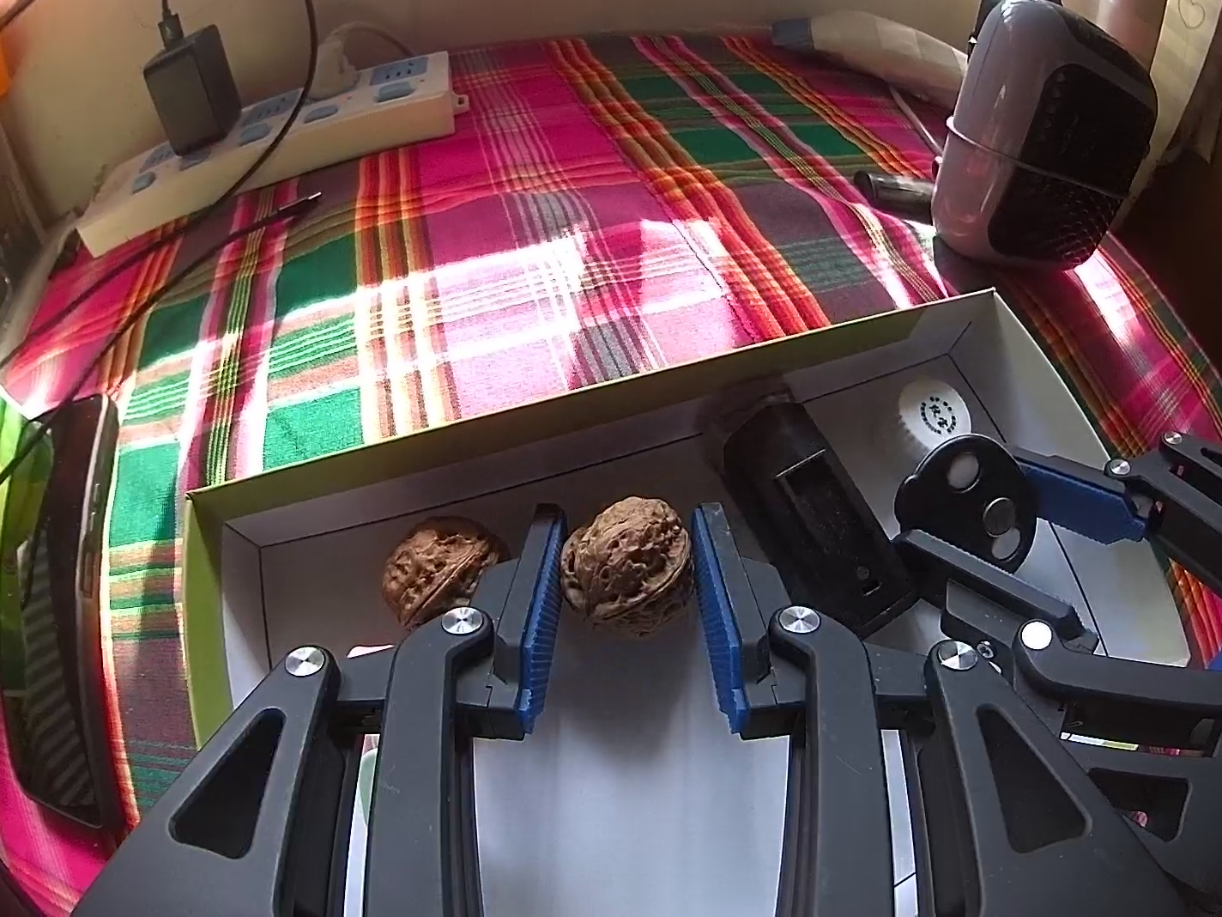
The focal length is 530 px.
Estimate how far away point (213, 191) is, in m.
0.204
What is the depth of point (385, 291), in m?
0.173
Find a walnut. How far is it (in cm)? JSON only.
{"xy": [626, 566], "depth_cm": 9.8}
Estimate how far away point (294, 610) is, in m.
0.108
